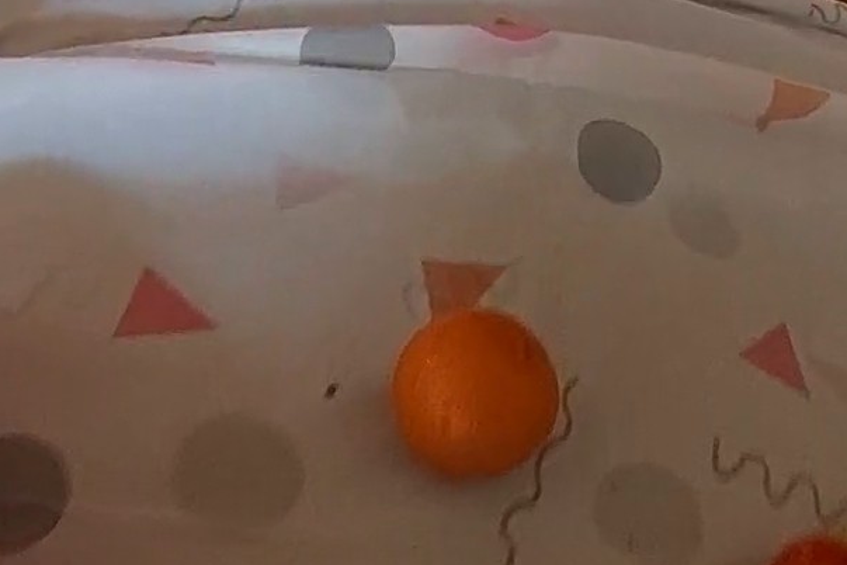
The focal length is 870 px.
Q: What's the minimum gripper opening that fits around the small orange seen at <475, 384>? Answer in a sentence.
A: It measures about 0.038 meters.
Q: How far from the camera would you say the small orange seen at <475, 384> is? Tell me briefly.
A: Around 0.186 meters.
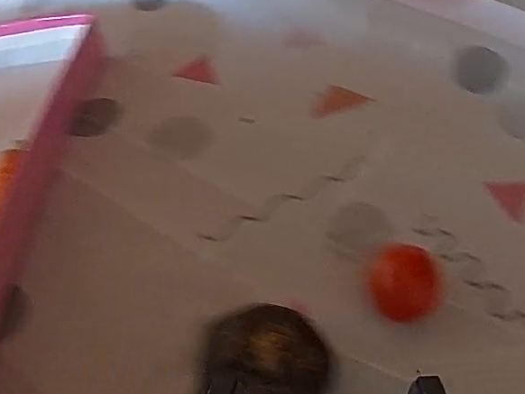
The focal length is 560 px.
Q: What's the minimum gripper opening that fits around the red tomato seen at <405, 283>? Answer in a sentence.
A: It measures about 0.028 meters.
Q: How far from the camera would you say the red tomato seen at <405, 283> is? Tell me briefly.
A: Around 0.209 meters.
